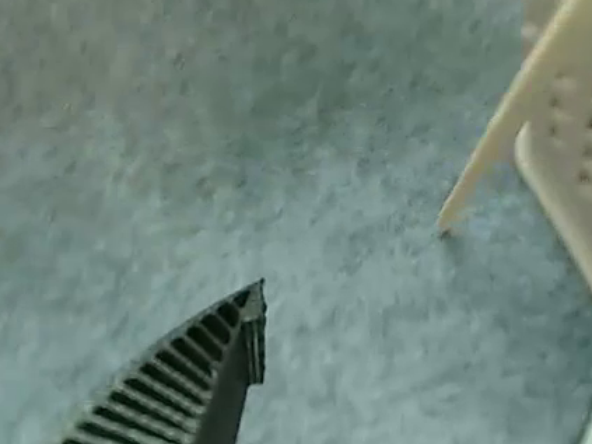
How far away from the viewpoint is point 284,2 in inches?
11.49

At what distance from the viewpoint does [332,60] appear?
0.27 metres

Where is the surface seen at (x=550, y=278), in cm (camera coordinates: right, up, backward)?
(8.3, -1.8, -20.8)

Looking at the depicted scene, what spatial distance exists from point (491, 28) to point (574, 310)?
11.7cm

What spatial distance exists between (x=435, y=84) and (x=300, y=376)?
12.4cm

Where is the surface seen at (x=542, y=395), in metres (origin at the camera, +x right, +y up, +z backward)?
(0.076, -0.053, -0.199)

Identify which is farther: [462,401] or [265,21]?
[265,21]

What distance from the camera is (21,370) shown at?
10.14 inches

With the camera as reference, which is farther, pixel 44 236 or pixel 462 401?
pixel 44 236

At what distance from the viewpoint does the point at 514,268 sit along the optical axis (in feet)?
0.70

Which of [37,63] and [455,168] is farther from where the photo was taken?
[37,63]

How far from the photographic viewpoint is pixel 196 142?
0.894 ft

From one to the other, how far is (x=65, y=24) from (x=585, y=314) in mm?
286

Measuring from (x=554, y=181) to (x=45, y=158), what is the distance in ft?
0.74

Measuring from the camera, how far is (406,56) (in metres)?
0.26

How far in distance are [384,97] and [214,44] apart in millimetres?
91

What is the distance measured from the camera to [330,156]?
0.25m

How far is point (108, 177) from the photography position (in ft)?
0.93

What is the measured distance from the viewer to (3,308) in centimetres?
27.2

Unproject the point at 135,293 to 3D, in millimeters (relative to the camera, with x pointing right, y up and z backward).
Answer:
(-65, -29, -254)

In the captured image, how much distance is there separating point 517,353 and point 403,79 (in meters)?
0.11
